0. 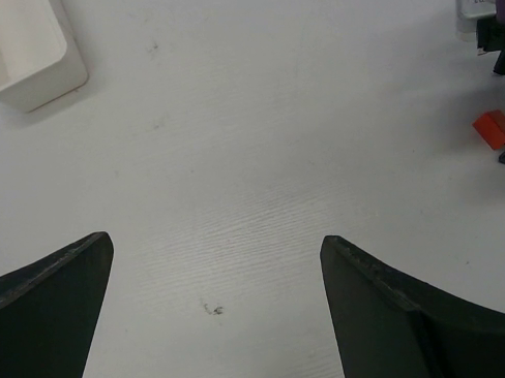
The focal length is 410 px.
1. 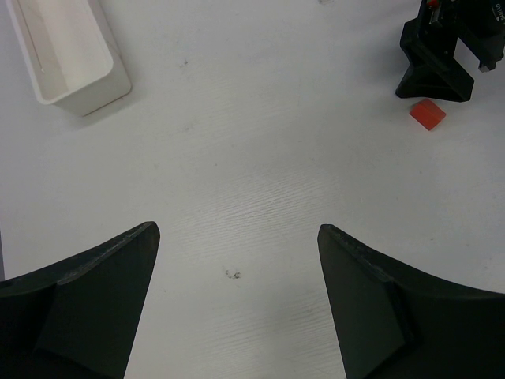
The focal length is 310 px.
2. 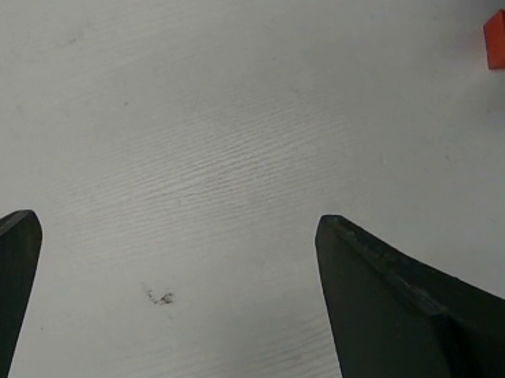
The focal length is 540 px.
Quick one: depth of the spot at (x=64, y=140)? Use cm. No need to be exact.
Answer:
35 cm
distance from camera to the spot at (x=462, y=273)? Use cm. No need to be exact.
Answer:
33 cm
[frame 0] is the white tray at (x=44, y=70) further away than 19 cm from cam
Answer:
Yes
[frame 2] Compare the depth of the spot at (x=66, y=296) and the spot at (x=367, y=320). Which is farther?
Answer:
The spot at (x=66, y=296)
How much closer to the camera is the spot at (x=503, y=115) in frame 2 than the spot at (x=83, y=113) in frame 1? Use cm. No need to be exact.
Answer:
5 cm
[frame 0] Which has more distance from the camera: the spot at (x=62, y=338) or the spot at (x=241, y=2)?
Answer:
The spot at (x=241, y=2)
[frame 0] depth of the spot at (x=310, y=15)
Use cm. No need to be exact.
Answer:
41 cm
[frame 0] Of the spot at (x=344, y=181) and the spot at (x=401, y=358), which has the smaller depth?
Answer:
The spot at (x=401, y=358)
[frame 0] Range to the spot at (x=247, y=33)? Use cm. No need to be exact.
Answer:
41 cm
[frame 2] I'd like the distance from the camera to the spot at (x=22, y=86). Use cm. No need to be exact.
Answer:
35 cm
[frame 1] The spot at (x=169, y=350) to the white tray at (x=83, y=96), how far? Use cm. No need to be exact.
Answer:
31 cm
